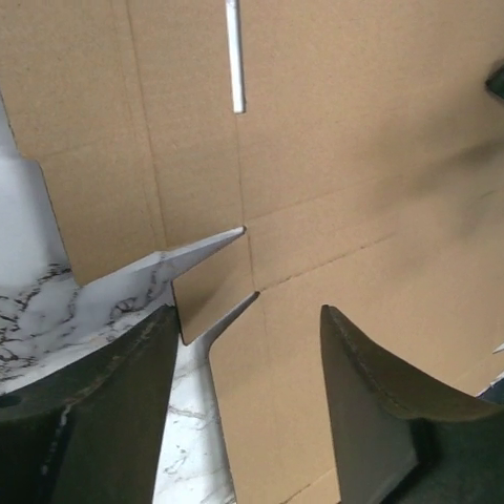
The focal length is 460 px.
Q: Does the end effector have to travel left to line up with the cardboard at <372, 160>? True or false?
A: False
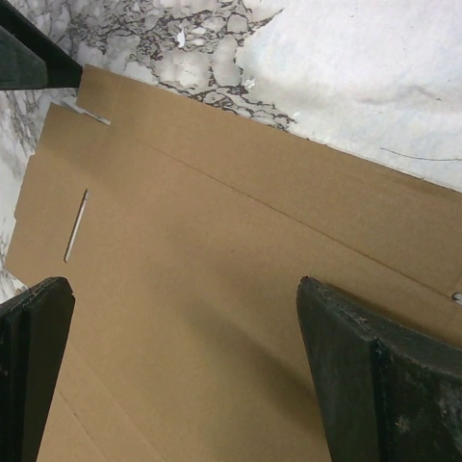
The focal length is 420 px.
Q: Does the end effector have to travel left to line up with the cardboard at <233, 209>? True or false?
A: False
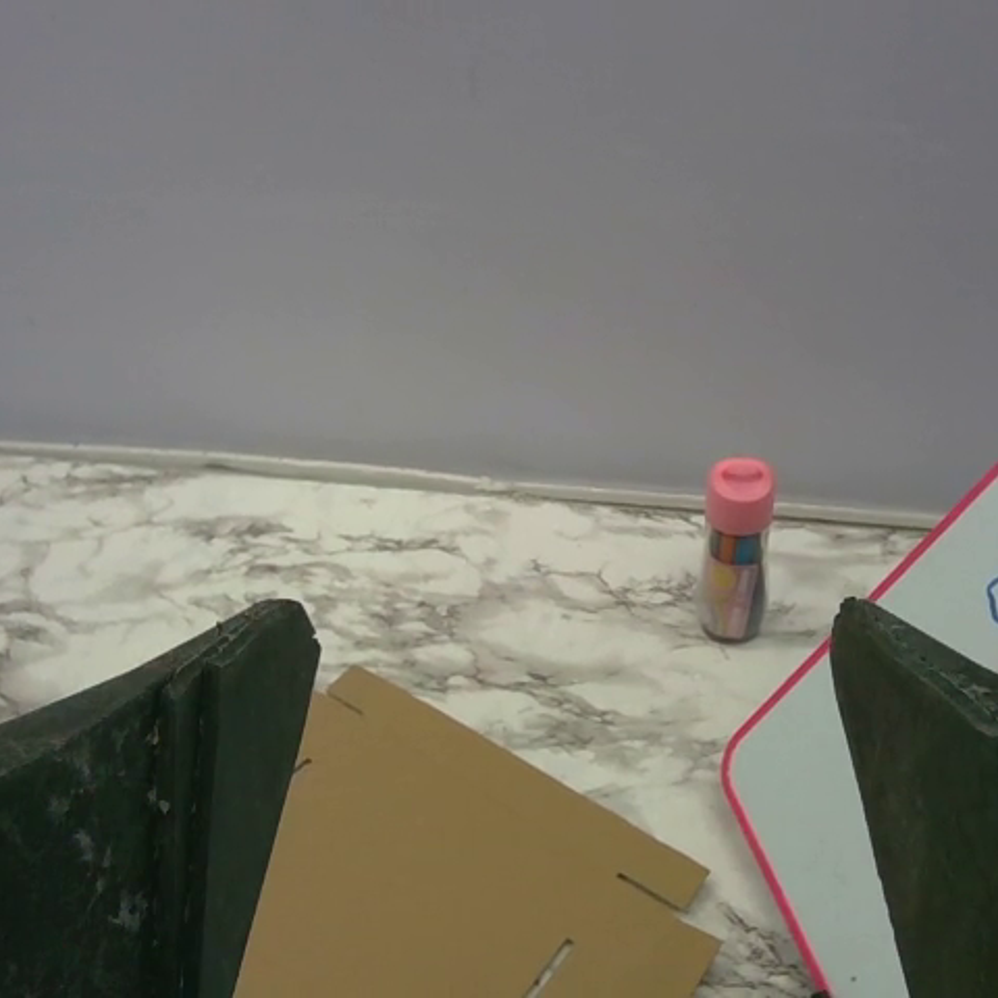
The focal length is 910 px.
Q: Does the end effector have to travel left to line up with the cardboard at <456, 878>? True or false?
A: True
